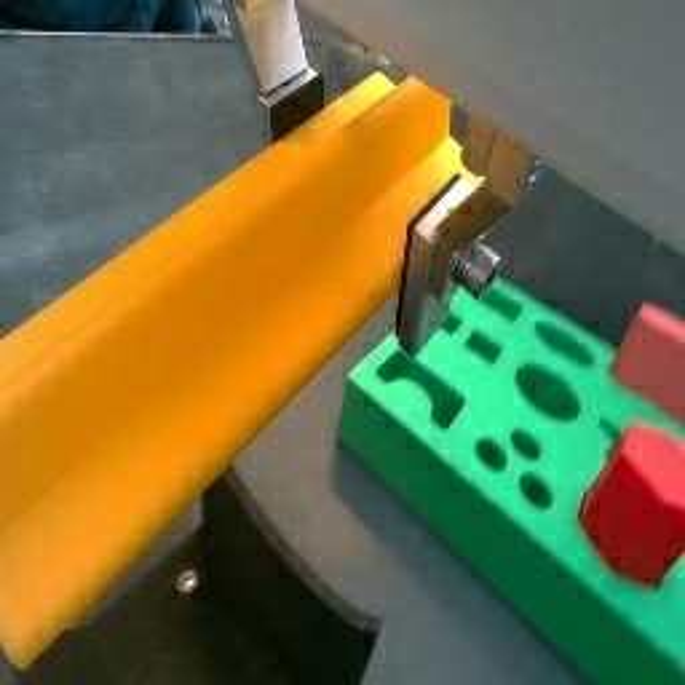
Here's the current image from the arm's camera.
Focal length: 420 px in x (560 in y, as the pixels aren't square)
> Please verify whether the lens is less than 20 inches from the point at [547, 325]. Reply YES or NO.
YES
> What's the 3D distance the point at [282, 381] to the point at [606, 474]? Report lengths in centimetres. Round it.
22
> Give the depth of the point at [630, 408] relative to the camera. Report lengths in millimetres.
345
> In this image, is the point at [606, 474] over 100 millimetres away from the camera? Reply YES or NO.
YES
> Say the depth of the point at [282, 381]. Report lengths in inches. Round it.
4
